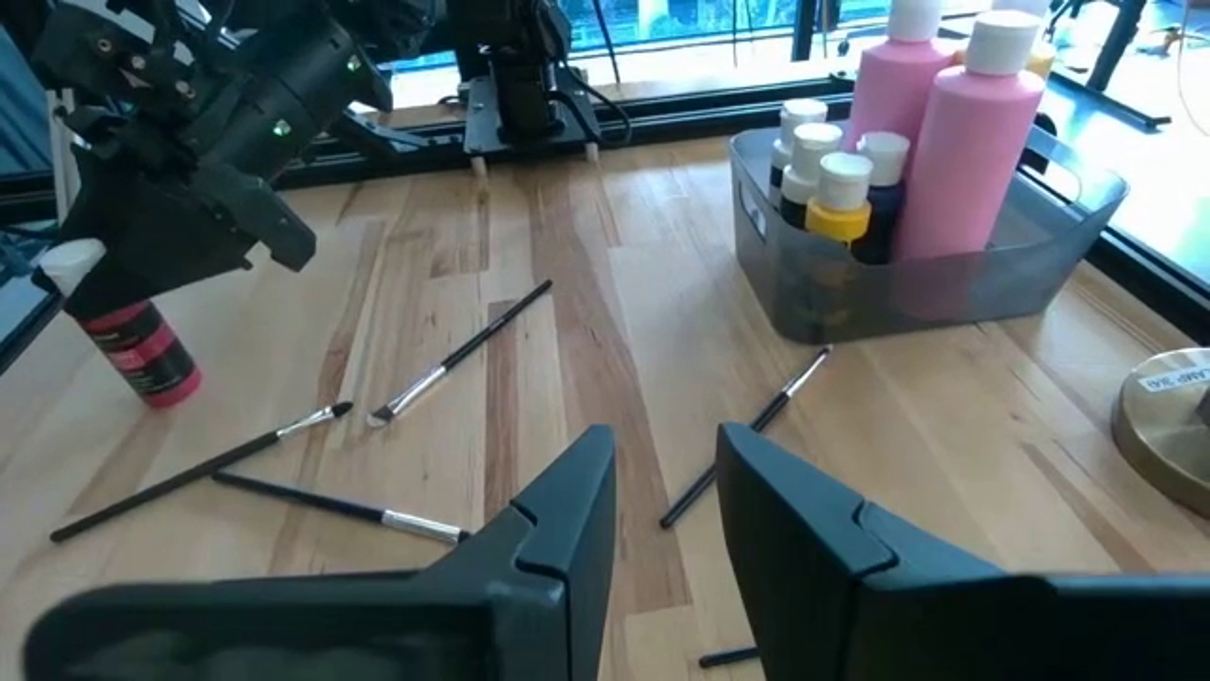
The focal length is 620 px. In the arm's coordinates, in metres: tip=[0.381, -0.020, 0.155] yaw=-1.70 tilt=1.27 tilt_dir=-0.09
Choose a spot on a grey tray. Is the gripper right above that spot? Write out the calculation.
Grey tray: pixel (1059, 246)
Spot straight below the gripper: below the image
Offset right in the image ≈ 0.223 m
Offset up in the image ≈ 0.224 m
Image right, in the arm's axes = (cos(yaw), sin(yaw)) = (cos(-1.70), sin(-1.70)) = (-0.129, -0.992)
Image up, in the arm's axes = (-sin(yaw), cos(yaw)) = (0.992, -0.129)
Move = offset right × image right + offset up × image up = 0.223 × (-0.129, -0.992) + 0.224 × (0.992, -0.129) = (0.193, -0.250) m
Goal = tip + move = (0.381, -0.020) + (0.193, -0.250) = (0.574, -0.270) m
Distance to move = √(0.193² + (-0.250)²) = 0.316 m
Lined up (within 0.02 m)? 0.316 ≥ 0.02, so no
